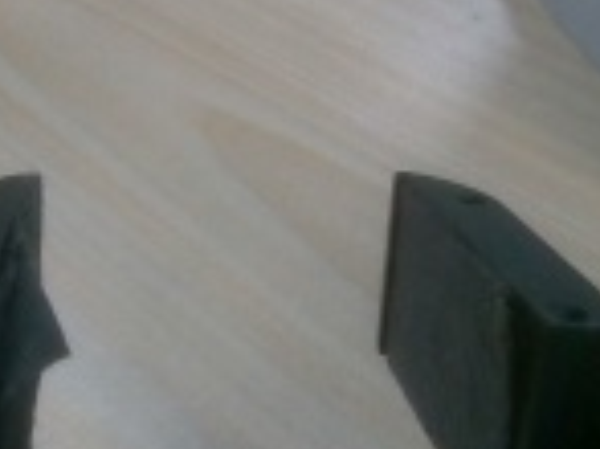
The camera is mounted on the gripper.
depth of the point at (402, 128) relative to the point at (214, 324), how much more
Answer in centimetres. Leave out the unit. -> 3.5
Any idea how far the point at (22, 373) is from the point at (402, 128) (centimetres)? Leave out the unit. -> 11.5
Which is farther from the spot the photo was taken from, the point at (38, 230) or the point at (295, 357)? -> point at (295, 357)
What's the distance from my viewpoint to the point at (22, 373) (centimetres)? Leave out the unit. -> 8.4
